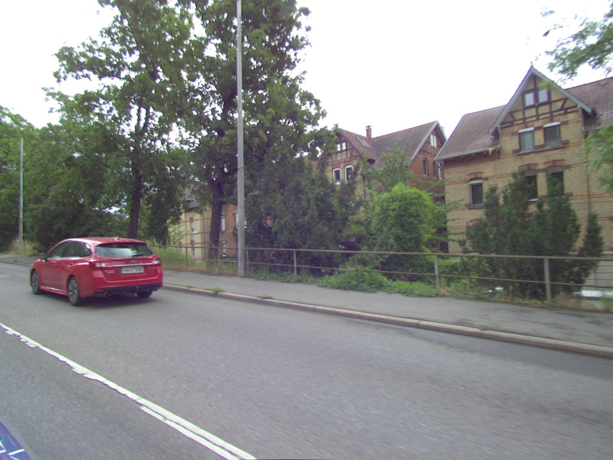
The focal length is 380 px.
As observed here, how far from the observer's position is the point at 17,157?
111 feet

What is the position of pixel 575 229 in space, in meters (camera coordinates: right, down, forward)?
(5.26, -0.01, 7.77)

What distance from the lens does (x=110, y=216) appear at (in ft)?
77.6

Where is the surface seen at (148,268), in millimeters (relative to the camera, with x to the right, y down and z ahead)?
(-3218, 760, 7610)

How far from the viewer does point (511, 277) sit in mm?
7972

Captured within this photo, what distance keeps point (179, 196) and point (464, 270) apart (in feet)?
46.3

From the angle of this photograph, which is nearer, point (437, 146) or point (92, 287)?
point (92, 287)

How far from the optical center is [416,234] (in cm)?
1249

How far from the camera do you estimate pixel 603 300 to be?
6927 mm

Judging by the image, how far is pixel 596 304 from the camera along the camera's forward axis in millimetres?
6845

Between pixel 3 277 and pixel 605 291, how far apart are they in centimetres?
1904

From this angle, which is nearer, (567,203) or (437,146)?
(567,203)

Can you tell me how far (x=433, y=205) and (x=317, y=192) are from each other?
412 cm

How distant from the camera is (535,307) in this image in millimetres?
7075

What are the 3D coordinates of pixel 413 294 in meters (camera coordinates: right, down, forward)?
(2.28, 1.35, 8.27)

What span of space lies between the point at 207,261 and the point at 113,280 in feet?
20.8

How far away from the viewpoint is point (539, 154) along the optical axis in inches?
991

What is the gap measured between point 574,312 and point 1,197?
4611 centimetres

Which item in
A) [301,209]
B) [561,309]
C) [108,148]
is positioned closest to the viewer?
[561,309]

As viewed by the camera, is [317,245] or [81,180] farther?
[81,180]

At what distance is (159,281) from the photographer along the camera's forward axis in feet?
25.5

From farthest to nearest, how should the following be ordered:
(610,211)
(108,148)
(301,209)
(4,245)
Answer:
(4,245)
(610,211)
(108,148)
(301,209)

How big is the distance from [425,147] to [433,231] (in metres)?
24.4
